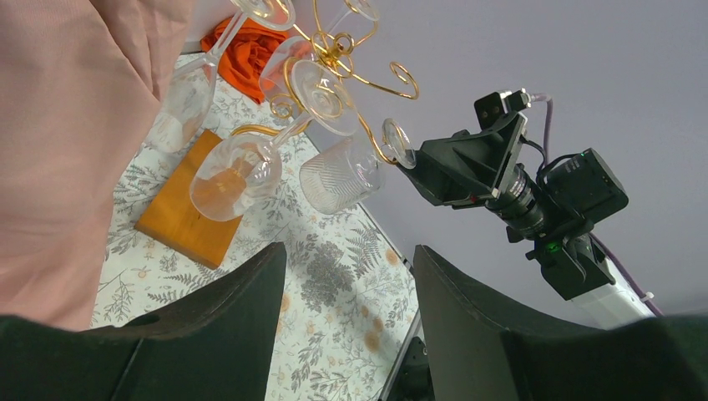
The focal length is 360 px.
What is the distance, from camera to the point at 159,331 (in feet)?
0.205

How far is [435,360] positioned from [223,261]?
47.9cm

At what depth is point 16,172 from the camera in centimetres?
20.7

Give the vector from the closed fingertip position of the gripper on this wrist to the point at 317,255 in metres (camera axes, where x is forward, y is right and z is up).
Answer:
(0.523, -0.069, -0.076)

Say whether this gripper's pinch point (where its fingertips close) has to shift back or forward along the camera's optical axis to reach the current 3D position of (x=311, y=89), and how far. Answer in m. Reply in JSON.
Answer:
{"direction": "forward", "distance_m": 0.126}

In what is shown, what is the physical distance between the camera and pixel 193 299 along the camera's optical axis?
88mm

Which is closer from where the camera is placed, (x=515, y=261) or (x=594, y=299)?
(x=594, y=299)

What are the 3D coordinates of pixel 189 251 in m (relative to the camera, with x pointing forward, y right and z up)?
(0.487, -0.226, -0.064)

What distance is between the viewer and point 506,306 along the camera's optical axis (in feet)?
0.275

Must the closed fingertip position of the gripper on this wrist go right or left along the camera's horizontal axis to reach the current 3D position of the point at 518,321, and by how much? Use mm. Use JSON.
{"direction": "right", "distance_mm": 35}

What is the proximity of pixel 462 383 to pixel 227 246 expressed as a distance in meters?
0.494

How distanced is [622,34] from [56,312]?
84.2 cm

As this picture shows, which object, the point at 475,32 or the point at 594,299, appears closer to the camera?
the point at 594,299

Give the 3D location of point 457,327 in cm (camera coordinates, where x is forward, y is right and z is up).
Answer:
(8.6, 2.5, -3.0)

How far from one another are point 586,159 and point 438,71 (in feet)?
1.397

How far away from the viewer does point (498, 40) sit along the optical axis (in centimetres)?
65.3

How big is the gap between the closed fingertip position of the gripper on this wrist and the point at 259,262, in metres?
0.044

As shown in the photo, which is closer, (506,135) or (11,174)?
(11,174)

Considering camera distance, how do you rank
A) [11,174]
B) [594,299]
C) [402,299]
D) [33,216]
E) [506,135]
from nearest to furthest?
[11,174] → [33,216] → [506,135] → [594,299] → [402,299]

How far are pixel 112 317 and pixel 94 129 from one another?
10.85 inches

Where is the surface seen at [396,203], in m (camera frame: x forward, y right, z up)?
(0.870, 0.098, 0.002)

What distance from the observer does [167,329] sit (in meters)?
0.064

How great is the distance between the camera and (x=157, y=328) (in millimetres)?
65

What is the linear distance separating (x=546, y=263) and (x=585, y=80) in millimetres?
391

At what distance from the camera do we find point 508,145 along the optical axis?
0.361 m

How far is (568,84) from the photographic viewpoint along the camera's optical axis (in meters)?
0.631

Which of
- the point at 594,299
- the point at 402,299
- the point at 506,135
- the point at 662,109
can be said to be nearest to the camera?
the point at 506,135
